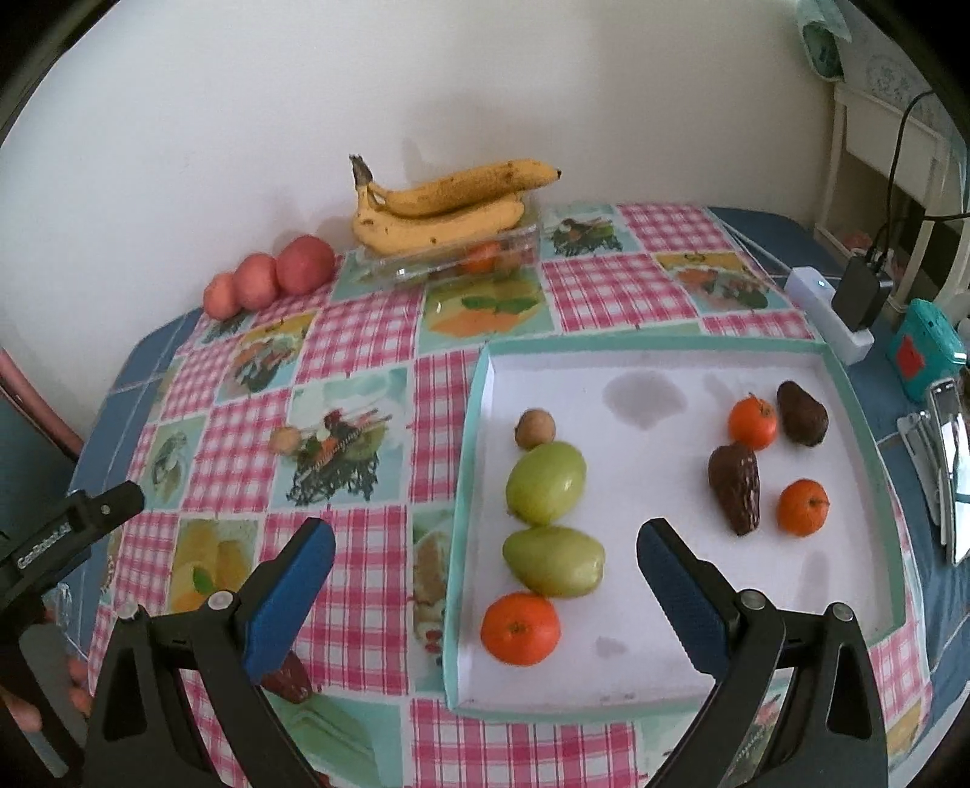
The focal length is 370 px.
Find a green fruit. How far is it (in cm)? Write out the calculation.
Pixel: (547, 482)
Edge pixels: (522, 519), (571, 444)
Apparent span = √((571 − 522)² + (519 − 444)²) = 90 px
Actual span ≈ 4.9 cm
Depth = focal length × actual span ÷ apparent span = 370 × 4.9 ÷ 90 = 20.1 cm
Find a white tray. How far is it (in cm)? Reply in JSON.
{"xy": [618, 663], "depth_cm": 16.0}
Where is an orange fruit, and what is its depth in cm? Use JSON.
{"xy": [520, 625], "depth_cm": 15.6}
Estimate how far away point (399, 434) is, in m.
0.28
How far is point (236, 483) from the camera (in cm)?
27.6
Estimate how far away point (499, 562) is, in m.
0.20
